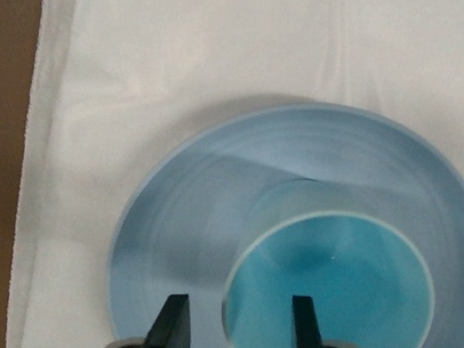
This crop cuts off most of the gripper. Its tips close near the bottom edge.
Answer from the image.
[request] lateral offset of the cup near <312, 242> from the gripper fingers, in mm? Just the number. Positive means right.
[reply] 34
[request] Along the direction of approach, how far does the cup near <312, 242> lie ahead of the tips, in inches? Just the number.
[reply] 2.7
